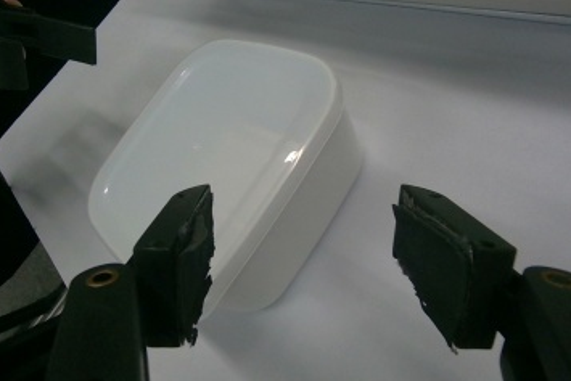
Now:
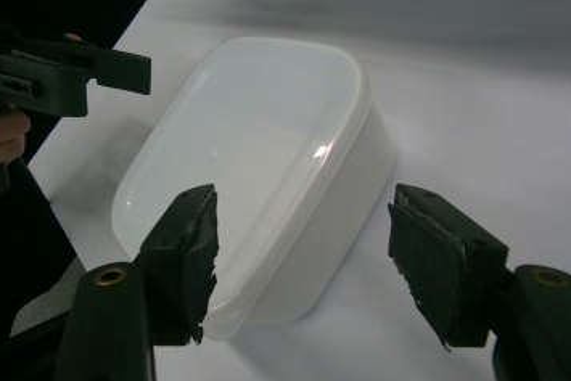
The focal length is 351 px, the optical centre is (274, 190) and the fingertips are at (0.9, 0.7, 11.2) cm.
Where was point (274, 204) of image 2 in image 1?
[249, 199]
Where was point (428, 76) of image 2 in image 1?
[394, 88]
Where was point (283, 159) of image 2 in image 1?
[259, 158]
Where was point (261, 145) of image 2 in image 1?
[239, 144]
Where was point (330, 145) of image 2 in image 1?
[303, 147]
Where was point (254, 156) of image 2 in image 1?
[233, 154]
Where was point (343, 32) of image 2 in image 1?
[319, 42]
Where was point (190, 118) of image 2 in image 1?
[172, 112]
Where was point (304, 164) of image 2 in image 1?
[278, 164]
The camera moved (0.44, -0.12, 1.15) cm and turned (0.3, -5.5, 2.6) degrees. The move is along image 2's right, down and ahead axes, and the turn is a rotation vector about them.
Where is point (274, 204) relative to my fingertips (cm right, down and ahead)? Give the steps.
Same point in image 1: (249, 199)
Lens distortion: small, but there's too little parallax to triangulate reliably
Depth ≈ 12.6 cm
Right of the camera = (x - centre x) · depth / focal length = (274 - 274) · 12.6 / 351 = 0.0 cm
Down from the camera = (y - centre y) · depth / focal length = (204 - 190) · 12.6 / 351 = 0.5 cm
From the fingertips = (right, down, depth) - fingertips = (0.0, 0.5, 12.6) - (0.9, 0.7, 11.2) = (-0.9, -0.2, 1.4) cm
Between the fingers? maybe
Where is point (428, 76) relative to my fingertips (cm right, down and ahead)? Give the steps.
Same point in image 1: (394, 88)
Lens distortion: small
Corrected for the turn = (394, 88) rotated by (-0.3, 5.5, -2.6) degrees = (428, 80)
Parallax in y = 80 - 76 = 4 px, too small to triangulate
Depth ≈ 18.6 cm
Right of the camera = (x - centre x) · depth / focal length = (428 - 274) · 18.6 / 351 = 8.2 cm
Down from the camera = (y - centre y) · depth / focal length = (76 - 190) · 18.6 / 351 = -6.0 cm
From the fingertips = (right, down, depth) - fingertips = (8.2, -6.0, 18.6) - (0.9, 0.7, 11.2) = (7.3, -6.7, 7.4) cm
Between the fingers? no
